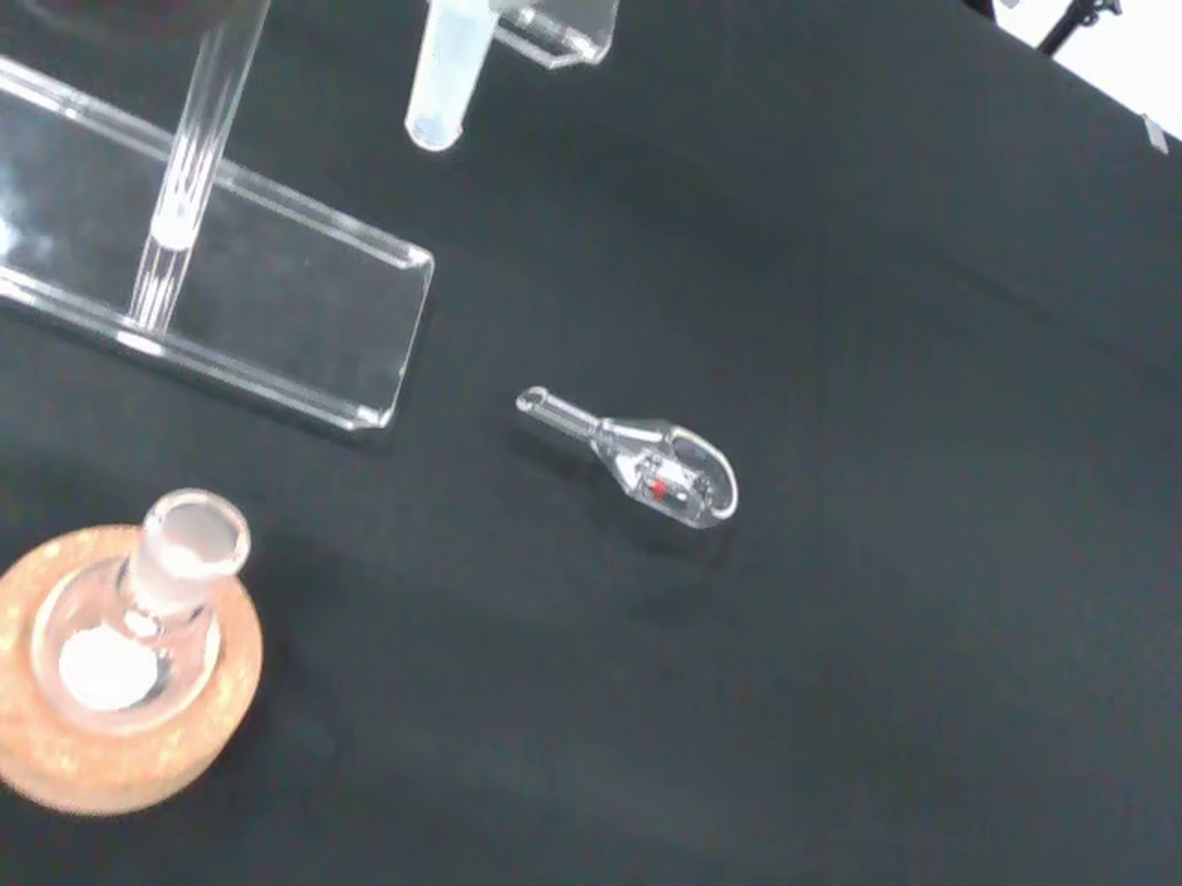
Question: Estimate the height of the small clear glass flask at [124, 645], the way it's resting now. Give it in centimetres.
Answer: About 9.2cm

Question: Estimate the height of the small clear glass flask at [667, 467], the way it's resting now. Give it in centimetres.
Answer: About 2.1cm

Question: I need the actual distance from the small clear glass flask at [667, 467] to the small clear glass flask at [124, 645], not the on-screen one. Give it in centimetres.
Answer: About 24.8cm

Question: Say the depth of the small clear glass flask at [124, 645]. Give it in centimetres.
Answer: About 31.2cm

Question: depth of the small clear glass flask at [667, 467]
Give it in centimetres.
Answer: About 49.6cm

